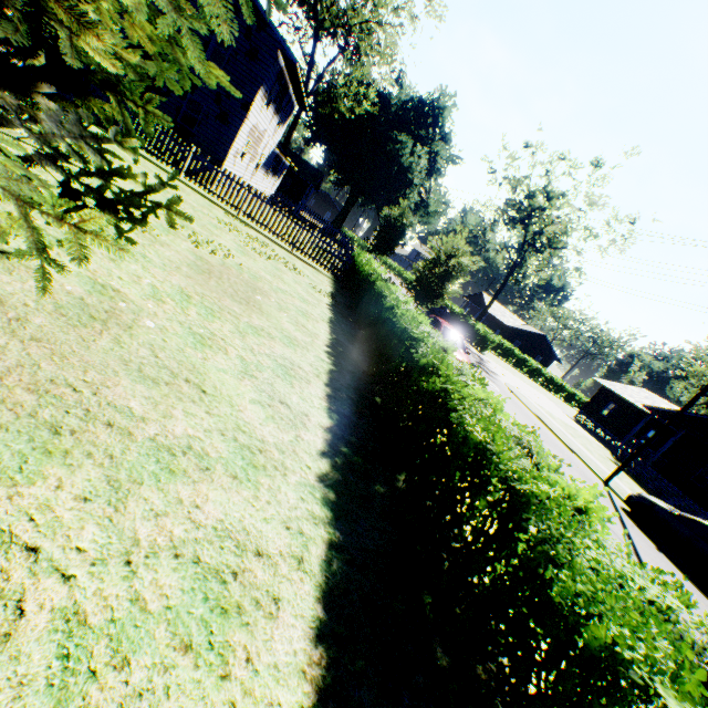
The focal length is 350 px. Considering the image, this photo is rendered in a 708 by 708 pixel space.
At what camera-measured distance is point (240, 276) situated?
9484 millimetres

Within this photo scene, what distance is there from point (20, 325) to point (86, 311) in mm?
853

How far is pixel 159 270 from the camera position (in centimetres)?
670

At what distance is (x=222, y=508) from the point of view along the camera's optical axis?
3176mm

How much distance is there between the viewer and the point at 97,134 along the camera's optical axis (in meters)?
3.62

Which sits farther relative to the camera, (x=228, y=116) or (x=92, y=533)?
(x=228, y=116)

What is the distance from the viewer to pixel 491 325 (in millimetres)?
62781

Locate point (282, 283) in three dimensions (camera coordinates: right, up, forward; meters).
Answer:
(-2.32, 2.29, 11.52)

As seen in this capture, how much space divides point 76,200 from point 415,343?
5.37 m

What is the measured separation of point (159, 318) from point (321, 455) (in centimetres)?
314

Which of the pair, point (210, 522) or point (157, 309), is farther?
point (157, 309)

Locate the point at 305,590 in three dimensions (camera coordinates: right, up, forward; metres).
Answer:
(-0.41, -1.99, 2.98)

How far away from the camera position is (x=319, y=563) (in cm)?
329

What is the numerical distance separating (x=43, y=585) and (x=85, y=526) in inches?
16.3

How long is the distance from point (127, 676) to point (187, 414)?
7.67 ft

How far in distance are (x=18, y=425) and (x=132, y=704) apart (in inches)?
82.8

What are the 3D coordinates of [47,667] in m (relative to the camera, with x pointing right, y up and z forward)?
(-1.56, -1.59, 1.80)

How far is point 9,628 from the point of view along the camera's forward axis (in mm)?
1830

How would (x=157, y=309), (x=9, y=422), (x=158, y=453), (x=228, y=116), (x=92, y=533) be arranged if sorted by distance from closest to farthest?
(x=92, y=533) < (x=9, y=422) < (x=158, y=453) < (x=157, y=309) < (x=228, y=116)

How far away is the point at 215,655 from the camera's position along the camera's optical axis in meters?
2.25

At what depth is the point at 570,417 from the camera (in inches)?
1388

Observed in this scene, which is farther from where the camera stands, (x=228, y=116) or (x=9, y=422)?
(x=228, y=116)

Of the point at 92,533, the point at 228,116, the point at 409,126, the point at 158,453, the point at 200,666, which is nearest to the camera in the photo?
the point at 200,666
